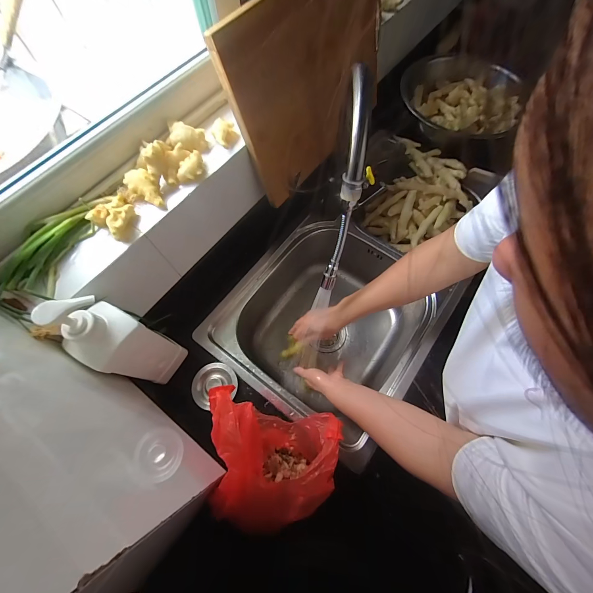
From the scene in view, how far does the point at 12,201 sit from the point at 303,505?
22.70 inches

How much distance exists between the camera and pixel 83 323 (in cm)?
34.3

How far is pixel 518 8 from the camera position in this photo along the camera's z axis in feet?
3.340

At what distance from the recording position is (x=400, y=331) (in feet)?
2.413

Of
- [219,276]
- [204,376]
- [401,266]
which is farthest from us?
[219,276]

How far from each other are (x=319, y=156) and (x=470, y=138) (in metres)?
0.434

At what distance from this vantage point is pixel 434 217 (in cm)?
71.6

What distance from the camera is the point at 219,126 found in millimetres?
471

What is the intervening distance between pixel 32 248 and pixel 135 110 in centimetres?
24.8

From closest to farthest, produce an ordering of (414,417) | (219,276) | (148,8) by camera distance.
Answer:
(414,417) < (219,276) < (148,8)

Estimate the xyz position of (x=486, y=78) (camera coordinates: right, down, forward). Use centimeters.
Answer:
(54.0, -61.9, 80.3)

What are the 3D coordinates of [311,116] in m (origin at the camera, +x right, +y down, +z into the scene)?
(0.030, -0.350, 0.548)

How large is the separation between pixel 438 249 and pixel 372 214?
367 millimetres

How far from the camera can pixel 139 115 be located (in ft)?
1.415

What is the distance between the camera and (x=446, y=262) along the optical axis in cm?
44.8

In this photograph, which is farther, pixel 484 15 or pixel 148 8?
pixel 484 15

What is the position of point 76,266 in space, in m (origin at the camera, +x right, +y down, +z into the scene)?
(-0.311, -0.042, 0.399)

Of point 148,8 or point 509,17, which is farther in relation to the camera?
point 509,17

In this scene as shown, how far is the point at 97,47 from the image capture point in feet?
2.605

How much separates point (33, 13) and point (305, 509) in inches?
45.03

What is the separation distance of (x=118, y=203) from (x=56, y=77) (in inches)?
25.78

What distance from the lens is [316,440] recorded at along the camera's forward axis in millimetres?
468
